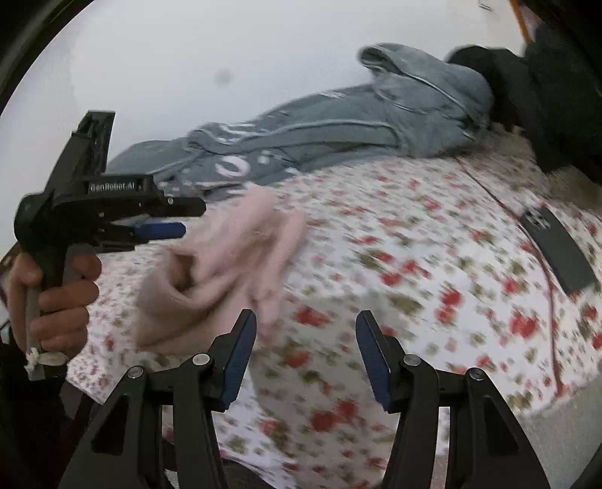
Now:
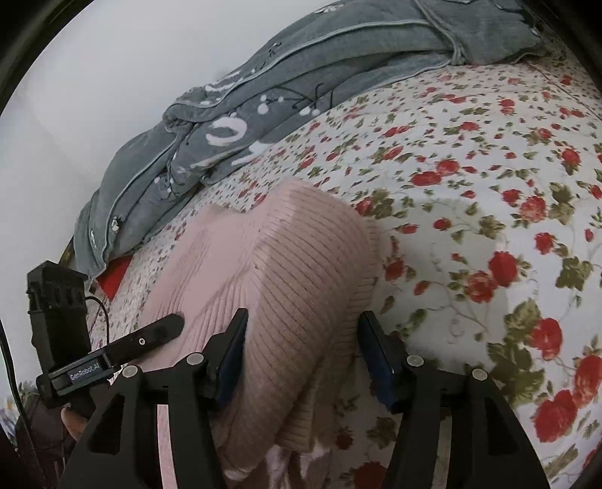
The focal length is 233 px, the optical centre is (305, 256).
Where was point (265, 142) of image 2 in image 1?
[257, 183]
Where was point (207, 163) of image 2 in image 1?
[209, 185]
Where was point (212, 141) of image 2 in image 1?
[219, 170]
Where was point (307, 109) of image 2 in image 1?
[293, 169]
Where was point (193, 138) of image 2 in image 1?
[206, 163]
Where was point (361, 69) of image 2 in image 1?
[335, 150]
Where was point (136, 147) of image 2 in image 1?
[152, 150]
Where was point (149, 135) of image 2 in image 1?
[166, 145]
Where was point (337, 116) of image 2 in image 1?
[309, 178]
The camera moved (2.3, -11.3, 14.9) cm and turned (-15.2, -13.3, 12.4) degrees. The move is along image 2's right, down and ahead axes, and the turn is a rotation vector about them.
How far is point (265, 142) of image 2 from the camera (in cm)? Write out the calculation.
Same point in image 1: (257, 183)
Lens distortion: too large to triangulate
Estimated depth: about 40.7 cm
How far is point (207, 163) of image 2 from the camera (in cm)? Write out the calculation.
Same point in image 1: (209, 185)
Lens distortion: too large to triangulate
Estimated depth: about 45.5 cm
